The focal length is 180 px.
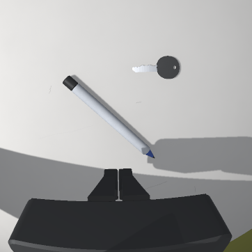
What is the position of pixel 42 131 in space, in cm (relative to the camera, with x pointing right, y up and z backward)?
(-10.0, -0.7, -19.8)

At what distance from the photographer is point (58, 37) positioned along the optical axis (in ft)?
0.53

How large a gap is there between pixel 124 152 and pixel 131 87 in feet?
0.25

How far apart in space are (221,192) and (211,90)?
0.17 m

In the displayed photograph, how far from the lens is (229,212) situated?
0.27 meters

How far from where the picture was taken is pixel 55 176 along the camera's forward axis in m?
0.22

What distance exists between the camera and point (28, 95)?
0.18 metres

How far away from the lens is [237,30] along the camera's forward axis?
0.524 feet

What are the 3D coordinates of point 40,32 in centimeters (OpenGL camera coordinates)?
(-8.9, 10.0, -15.7)

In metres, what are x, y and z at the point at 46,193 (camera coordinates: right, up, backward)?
(-0.116, -0.098, -0.233)

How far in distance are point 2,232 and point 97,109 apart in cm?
36.4

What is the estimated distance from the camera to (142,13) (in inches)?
6.12

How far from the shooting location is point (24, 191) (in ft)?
0.76

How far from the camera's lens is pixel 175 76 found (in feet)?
0.58

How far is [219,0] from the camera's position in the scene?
148 millimetres
